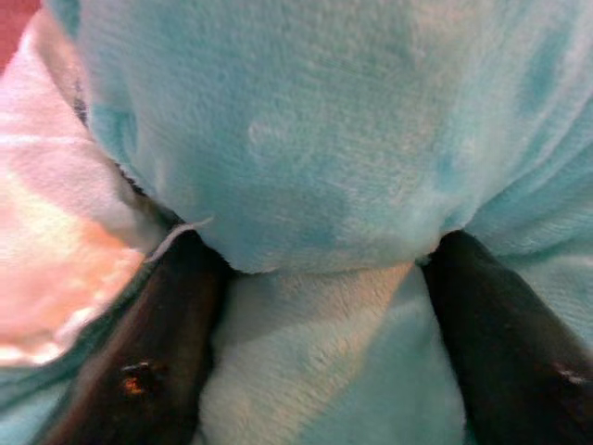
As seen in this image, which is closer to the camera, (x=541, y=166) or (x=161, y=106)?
(x=161, y=106)

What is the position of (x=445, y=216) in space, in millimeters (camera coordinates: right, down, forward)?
(28, -1, 73)

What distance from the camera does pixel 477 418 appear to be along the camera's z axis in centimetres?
6.7

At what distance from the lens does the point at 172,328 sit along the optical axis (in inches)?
2.47

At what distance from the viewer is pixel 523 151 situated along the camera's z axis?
7.0 cm

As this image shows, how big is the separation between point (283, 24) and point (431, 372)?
0.216 feet

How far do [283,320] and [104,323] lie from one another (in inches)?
1.34

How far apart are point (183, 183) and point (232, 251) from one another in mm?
17

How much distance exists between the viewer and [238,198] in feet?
0.21

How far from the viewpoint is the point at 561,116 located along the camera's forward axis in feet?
0.22

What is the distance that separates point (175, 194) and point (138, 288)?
0.02 m

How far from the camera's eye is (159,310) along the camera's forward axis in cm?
6.3

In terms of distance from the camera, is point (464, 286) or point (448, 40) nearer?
point (448, 40)

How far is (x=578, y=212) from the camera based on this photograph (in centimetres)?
8.6

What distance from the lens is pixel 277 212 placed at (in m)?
0.06

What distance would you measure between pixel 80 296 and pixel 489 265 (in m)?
0.08

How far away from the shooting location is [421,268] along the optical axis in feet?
0.26

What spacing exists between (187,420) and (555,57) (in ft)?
0.28

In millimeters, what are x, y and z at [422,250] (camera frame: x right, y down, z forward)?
(25, 6, 77)

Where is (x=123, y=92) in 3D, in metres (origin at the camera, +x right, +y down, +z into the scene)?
(-0.028, -0.021, 0.061)
